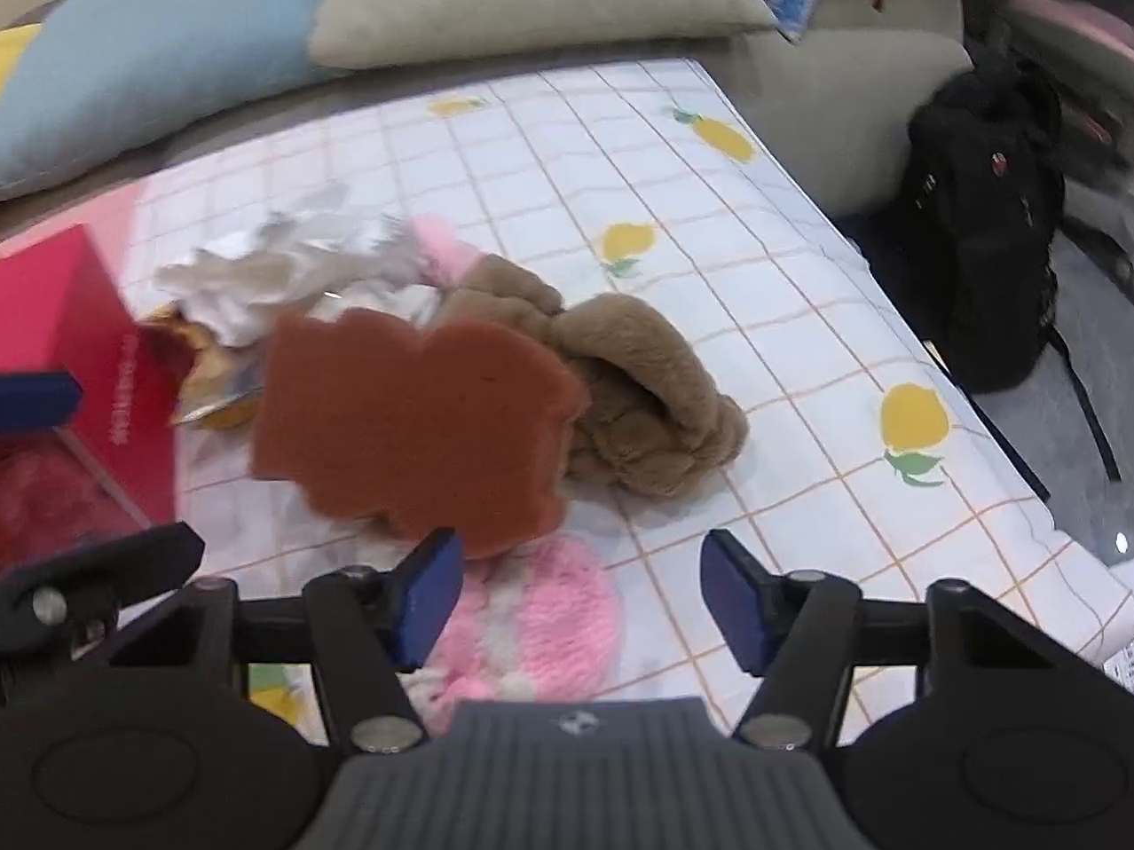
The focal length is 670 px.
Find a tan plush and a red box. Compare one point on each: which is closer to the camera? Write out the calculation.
Tan plush: at (660, 425), depth ≈ 24.3 cm
Red box: at (28, 485), depth ≈ 19.1 cm
Comparison: 19.1 < 24.3
Answer: red box
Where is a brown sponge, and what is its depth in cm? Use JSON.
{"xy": [448, 425], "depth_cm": 20.6}
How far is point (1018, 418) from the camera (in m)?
0.793
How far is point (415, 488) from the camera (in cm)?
21.1
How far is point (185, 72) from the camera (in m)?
0.474
